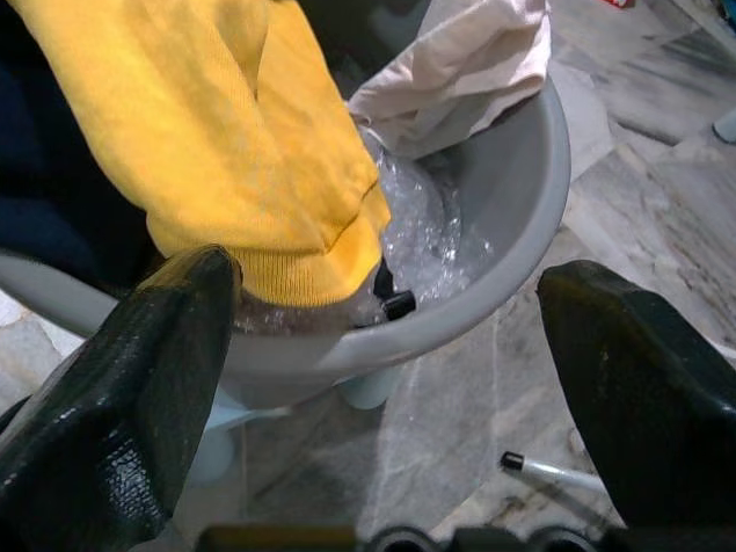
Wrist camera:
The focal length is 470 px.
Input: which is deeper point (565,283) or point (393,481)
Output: Point (393,481)
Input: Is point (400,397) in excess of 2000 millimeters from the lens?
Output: Nope
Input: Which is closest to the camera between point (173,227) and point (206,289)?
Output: Point (206,289)
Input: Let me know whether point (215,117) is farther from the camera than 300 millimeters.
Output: Nope
